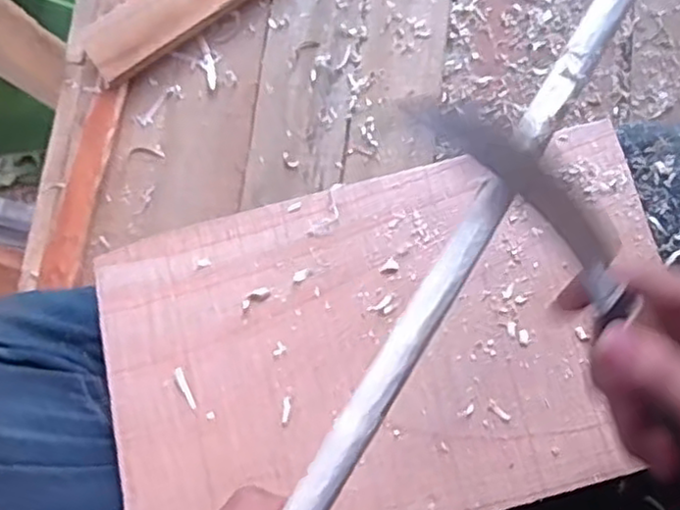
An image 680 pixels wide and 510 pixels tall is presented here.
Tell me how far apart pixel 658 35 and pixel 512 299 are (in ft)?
1.253

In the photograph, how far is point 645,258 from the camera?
0.381 metres

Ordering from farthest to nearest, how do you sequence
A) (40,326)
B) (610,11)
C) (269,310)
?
(40,326), (269,310), (610,11)

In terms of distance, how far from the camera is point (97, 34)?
699 millimetres

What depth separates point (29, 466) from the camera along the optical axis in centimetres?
43.6

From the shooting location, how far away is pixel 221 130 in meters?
0.687

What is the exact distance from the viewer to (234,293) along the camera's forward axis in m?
0.426

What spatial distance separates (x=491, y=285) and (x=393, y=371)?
0.558 feet

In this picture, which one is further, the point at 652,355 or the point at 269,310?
the point at 269,310

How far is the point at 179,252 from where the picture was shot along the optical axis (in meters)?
0.438

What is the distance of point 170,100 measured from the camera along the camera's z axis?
2.310 feet

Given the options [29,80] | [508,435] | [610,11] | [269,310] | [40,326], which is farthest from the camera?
[29,80]

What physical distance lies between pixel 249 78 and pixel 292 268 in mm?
326

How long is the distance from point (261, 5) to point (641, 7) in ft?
1.232

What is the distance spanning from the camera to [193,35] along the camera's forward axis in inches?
27.85

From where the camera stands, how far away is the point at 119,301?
43.9 cm

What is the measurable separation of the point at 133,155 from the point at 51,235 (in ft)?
0.334

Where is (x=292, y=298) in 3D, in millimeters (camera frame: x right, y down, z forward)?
(-24, 25, 420)

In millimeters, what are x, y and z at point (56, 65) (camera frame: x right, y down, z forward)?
(-259, -183, 713)

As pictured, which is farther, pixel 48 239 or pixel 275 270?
pixel 48 239

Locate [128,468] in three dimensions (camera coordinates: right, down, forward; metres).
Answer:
(-0.111, 0.117, 0.420)

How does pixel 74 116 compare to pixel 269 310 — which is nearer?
pixel 269 310

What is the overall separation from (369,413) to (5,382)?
0.276 metres
